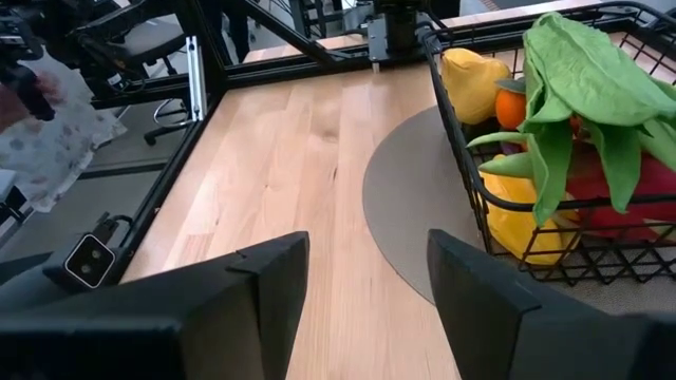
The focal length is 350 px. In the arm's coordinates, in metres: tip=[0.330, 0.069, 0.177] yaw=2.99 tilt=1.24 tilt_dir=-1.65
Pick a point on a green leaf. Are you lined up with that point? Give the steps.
Green leaf: at (616, 138)
Where the gripper would land if lowered vertically: below the image
Error right in the image ≈ 0.134 m
Error up in the image ≈ 0.085 m
Image right, in the arm's axes = (cos(yaw), sin(yaw)) = (cos(2.99), sin(2.99)) = (-0.989, 0.151)
Image up, in the arm's axes = (-sin(yaw), cos(yaw)) = (-0.151, -0.989)
Move = error right × image right + error up × image up = 0.134 × (-0.989, 0.151) + 0.085 × (-0.151, -0.989) = (-0.145, -0.064) m
Goal = tip + move = (0.330, 0.069) + (-0.145, -0.064) = (0.185, 0.005) m
Distance to move = √((-0.145)² + (-0.064)²) = 0.158 m
Lined up (within 0.02 m)? 0.158 ≥ 0.02, so no
